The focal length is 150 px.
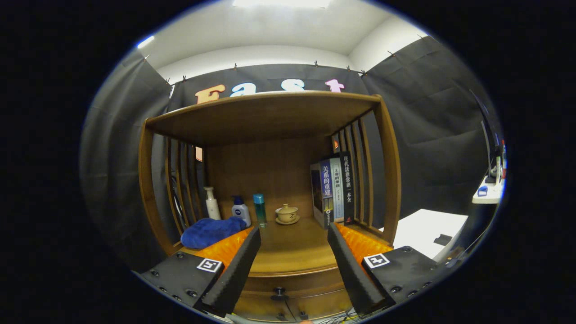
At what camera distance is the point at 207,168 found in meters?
0.534

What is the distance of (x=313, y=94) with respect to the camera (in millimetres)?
237

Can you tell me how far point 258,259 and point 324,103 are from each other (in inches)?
16.71

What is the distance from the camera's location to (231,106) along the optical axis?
9.50 inches

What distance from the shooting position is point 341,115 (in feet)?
1.134

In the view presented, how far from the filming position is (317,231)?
1.395ft

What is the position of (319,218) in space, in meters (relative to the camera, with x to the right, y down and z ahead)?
(0.095, 0.198, 0.479)

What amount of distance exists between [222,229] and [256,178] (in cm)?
27.3

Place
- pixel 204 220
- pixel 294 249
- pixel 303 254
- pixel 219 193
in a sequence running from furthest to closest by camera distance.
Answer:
pixel 219 193 > pixel 204 220 > pixel 294 249 > pixel 303 254

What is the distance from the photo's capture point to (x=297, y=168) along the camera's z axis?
584 millimetres

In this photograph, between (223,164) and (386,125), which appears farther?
(223,164)

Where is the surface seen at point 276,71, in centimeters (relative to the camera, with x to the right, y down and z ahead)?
(-13.4, -97.5, 102.2)

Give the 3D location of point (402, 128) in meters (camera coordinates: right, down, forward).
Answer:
(0.888, -0.367, 0.901)

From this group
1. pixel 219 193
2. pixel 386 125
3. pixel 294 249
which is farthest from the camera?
pixel 219 193

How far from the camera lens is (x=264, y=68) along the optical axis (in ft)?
3.316

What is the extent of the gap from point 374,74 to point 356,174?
1.481 metres

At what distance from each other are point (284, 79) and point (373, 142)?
929mm

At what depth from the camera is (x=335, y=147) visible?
0.575 m

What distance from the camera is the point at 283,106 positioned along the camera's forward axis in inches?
10.83

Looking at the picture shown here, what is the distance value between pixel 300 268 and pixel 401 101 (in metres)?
1.430

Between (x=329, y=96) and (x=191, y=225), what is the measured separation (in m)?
0.525

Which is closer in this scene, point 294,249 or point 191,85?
point 294,249

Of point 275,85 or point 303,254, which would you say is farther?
point 275,85
